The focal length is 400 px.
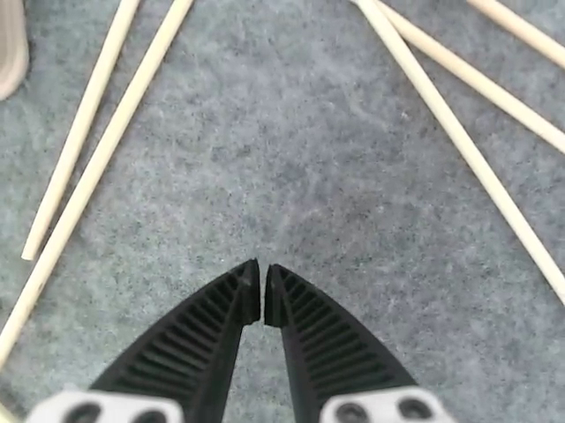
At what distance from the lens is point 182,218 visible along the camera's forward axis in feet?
0.513

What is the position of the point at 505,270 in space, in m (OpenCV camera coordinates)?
(0.088, 0.025, 0.156)

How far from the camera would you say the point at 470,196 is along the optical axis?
15.6 centimetres

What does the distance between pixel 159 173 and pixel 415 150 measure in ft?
0.326

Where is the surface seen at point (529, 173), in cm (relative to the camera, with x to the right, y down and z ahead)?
(9.7, -1.3, 15.6)

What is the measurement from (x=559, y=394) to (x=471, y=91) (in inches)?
4.86

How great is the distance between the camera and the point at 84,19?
153mm

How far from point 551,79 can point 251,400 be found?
170 millimetres

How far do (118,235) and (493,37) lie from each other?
6.45 inches

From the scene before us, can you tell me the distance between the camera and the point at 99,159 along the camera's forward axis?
0.497 feet

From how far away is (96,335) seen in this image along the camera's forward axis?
0.512ft

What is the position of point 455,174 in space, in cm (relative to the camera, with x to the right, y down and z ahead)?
(6.8, -1.3, 15.5)

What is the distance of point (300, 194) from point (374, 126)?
3.9 centimetres

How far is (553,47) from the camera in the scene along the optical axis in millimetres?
152

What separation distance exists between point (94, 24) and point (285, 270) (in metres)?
0.119

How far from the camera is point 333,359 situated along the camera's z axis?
0.296ft

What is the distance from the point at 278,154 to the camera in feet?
0.510

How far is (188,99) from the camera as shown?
0.509 feet
